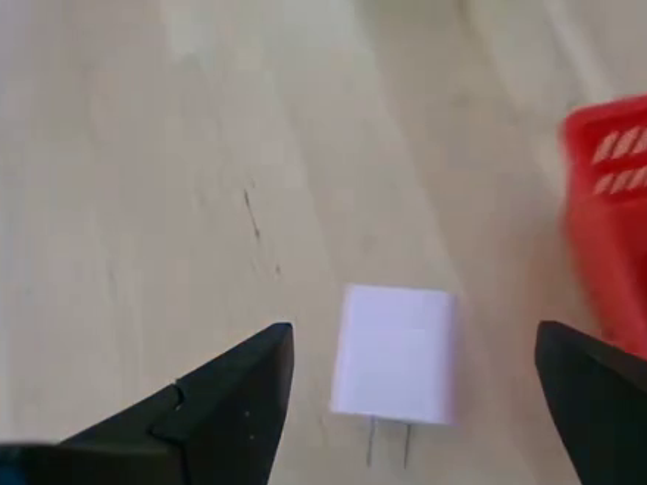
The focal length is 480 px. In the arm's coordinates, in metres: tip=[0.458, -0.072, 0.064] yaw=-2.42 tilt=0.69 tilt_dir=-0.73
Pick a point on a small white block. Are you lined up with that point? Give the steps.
Small white block: at (396, 353)
Spot straight below the gripper: (424, 365)
Offset right in the image ≈ -0.009 m
Offset up in the image ≈ 0.004 m
Image right, in the arm's axes = (cos(yaw), sin(yaw)) = (cos(-2.42), sin(-2.42)) = (-0.751, -0.661)
Image up, in the arm's axes = (-sin(yaw), cos(yaw)) = (0.661, -0.751)
Move = offset right * image right + offset up * image up = -0.009 * (-0.751, -0.661) + 0.004 * (0.661, -0.751) = (0.009, 0.003) m
New position = tip + move = (0.458, -0.072) + (0.009, 0.003) = (0.467, -0.069) m
Length of the move = sqrt(0.009^2 + 0.003^2) = 0.009 m
Lined up (within 0.02 m)? 0.009 < 0.02, so yes
